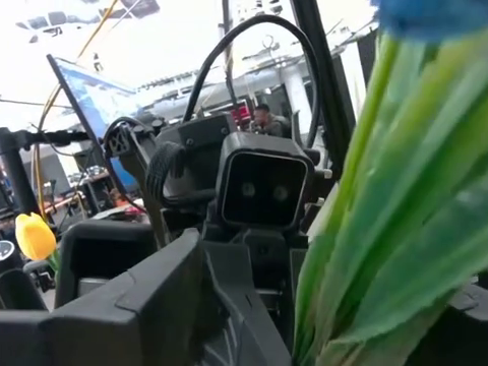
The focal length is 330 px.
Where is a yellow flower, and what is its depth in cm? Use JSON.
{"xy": [36, 238], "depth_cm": 31.9}
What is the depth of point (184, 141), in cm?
22.9
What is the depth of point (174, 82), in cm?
423.8
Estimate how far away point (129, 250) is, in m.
0.156
